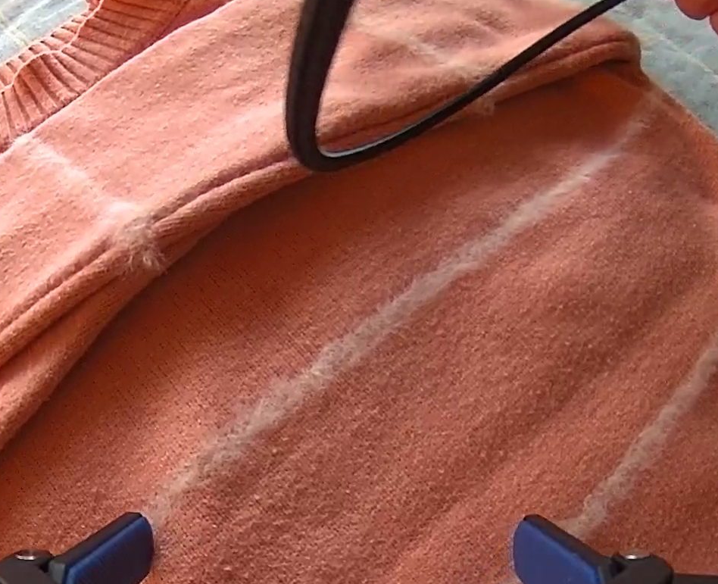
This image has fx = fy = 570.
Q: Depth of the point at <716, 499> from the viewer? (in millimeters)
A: 156 millimeters
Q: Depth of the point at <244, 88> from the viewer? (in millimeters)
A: 208 millimeters
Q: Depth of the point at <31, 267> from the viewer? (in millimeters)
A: 162 millimeters
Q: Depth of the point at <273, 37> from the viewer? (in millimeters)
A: 226 millimeters
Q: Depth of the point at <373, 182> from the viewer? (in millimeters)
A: 199 millimeters
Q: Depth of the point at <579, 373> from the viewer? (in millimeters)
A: 175 millimeters
